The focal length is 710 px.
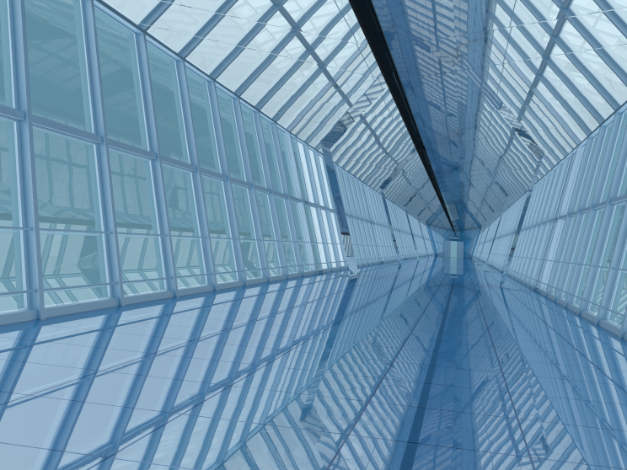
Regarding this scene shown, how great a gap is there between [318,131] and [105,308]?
12.8 meters

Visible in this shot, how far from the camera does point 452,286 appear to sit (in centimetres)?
2254

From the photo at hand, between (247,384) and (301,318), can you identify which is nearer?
(247,384)

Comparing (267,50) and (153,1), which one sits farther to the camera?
(267,50)

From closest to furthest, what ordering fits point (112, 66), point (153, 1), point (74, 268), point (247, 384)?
point (247, 384)
point (153, 1)
point (74, 268)
point (112, 66)

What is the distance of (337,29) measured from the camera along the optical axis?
883 cm

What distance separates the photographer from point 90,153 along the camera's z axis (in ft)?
118

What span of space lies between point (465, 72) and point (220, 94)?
86.2 ft

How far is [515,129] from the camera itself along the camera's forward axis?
17.8 metres

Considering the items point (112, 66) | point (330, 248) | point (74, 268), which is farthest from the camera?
point (112, 66)

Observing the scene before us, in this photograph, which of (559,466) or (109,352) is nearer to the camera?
(559,466)

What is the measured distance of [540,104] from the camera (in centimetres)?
1470

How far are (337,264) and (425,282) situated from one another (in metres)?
2.88

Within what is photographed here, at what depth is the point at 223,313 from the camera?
34.6 ft

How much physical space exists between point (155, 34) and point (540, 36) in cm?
696

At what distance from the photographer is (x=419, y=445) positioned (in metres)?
4.53

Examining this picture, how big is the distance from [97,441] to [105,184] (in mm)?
7026

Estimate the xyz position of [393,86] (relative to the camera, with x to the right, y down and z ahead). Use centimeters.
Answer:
(139, -251, 1231)

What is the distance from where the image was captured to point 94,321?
346 inches

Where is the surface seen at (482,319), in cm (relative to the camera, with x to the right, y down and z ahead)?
(276, 130, 1255)

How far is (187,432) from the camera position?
4.44 metres

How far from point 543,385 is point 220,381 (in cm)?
282

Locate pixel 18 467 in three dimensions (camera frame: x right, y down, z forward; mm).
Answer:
(-1298, 967, 3655)
